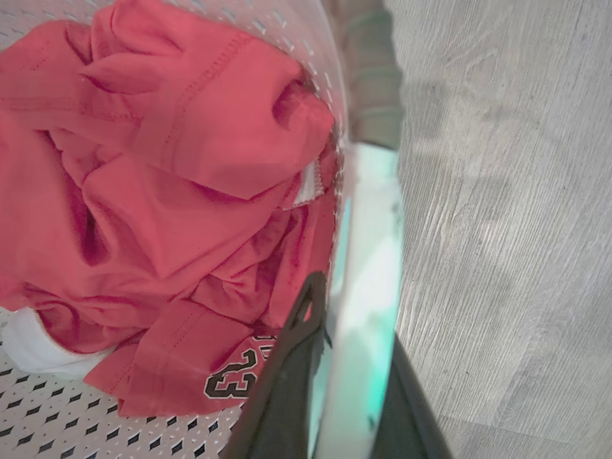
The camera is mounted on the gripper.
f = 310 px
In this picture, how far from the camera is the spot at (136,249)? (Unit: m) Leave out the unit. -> 0.160
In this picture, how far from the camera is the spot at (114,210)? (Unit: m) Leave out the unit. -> 0.153
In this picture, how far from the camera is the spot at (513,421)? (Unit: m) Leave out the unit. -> 0.382
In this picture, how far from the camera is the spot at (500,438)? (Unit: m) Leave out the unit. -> 0.390
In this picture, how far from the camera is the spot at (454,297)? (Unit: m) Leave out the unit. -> 0.361
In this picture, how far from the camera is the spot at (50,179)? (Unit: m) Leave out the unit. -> 0.158
